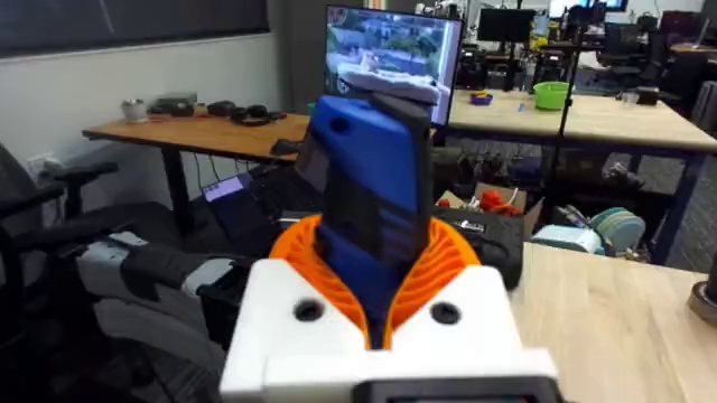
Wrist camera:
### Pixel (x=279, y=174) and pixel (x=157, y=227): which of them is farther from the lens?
Pixel (x=157, y=227)

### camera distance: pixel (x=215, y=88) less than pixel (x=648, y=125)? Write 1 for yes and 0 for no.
0

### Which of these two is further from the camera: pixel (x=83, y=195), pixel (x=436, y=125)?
Pixel (x=83, y=195)

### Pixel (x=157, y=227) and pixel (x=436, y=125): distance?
Roughly 1.19 meters

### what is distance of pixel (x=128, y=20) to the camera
Roughly 2.23 meters

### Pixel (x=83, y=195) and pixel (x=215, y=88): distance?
Roughly 1.13 meters

